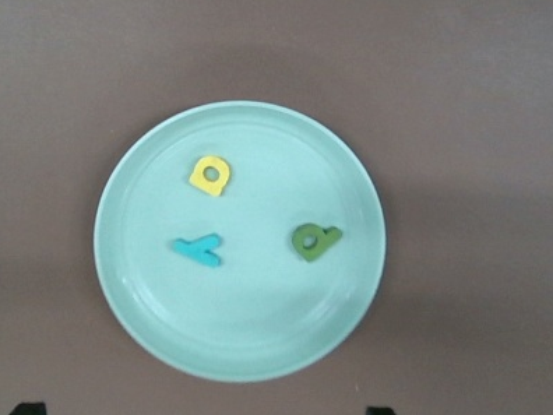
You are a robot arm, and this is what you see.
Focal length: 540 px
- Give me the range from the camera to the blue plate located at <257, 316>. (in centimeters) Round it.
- It's 40 centimetres away.
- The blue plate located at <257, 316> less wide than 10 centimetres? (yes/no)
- No
